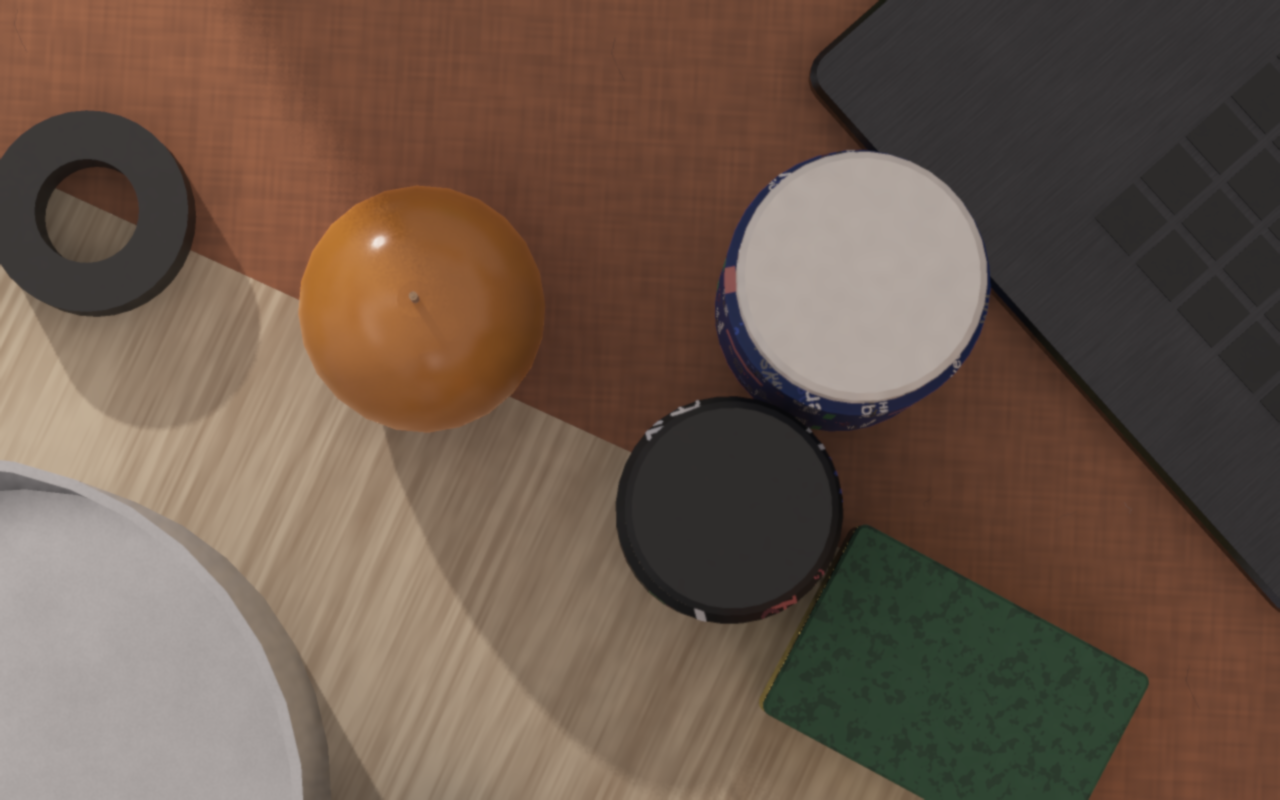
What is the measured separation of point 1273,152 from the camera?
994 millimetres

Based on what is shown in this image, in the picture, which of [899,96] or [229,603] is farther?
[899,96]

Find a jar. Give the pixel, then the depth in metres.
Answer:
(729,510), 0.899 metres

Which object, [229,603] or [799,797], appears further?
[799,797]

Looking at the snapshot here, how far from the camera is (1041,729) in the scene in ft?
3.15

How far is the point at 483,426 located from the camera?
3.277 feet

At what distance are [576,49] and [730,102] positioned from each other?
0.05 metres

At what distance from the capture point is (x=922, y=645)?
3.151 ft

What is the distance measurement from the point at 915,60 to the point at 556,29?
113 mm

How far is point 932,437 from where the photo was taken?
100.0cm

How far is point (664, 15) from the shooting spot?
1008 millimetres

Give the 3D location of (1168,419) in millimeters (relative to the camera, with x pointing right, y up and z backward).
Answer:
(163, -6, -989)

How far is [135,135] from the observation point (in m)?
0.98

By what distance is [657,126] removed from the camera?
100.5cm

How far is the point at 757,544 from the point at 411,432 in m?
0.15

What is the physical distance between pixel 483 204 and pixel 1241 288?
0.773 ft

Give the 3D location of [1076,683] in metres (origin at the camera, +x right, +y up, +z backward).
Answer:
(0.131, -0.085, -0.960)
